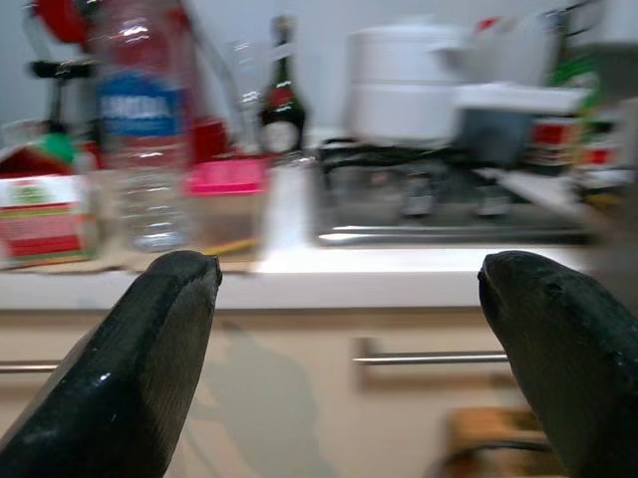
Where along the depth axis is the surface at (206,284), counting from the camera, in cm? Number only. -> 9.0
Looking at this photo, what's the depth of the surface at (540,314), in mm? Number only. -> 75
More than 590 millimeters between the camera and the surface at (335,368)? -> No.
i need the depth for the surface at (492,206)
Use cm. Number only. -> 39.3
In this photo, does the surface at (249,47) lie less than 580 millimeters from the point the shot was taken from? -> No.
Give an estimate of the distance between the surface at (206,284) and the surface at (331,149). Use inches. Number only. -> 23.2
